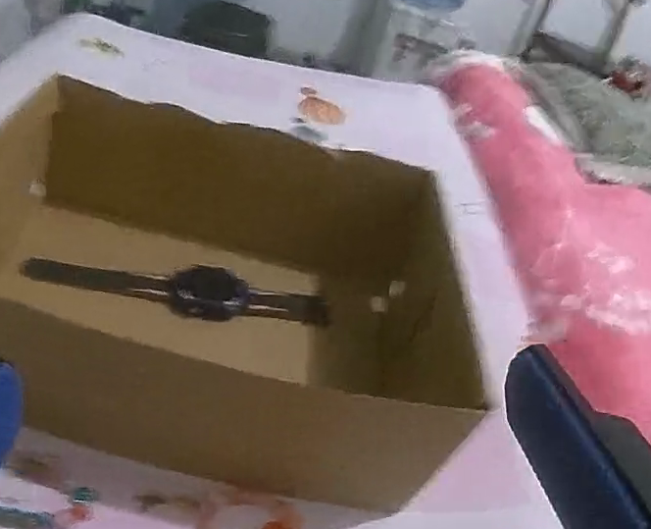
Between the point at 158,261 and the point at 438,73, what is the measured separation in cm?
60.8

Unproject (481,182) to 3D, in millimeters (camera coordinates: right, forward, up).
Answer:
(178, 665, 90)

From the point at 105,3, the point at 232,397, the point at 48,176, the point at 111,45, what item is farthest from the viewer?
the point at 105,3

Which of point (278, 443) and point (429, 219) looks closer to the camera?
point (278, 443)

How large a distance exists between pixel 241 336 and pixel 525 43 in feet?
6.67

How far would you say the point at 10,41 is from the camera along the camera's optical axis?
147.6 cm

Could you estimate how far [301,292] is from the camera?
45.9 centimetres

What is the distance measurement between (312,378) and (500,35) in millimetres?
1986

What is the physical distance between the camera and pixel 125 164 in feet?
1.39

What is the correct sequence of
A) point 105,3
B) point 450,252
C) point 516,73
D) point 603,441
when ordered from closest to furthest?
point 603,441 → point 450,252 → point 516,73 → point 105,3

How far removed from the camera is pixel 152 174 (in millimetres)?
428

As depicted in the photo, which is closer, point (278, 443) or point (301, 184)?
point (278, 443)

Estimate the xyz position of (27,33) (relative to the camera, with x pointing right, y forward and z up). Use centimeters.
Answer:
(-87.9, 154.2, 67.3)

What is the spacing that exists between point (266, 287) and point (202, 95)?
1.041 ft

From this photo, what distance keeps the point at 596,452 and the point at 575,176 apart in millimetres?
696

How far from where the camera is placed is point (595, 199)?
2.219 feet

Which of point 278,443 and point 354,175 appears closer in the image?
point 278,443

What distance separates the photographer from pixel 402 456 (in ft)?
0.96

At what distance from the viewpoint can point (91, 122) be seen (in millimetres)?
404

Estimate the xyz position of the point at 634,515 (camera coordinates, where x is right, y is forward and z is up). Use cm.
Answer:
(4.2, 6.9, -3.5)

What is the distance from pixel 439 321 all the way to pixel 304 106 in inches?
16.99

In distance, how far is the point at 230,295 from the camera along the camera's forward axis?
1.351 feet

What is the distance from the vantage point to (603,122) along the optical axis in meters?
0.77
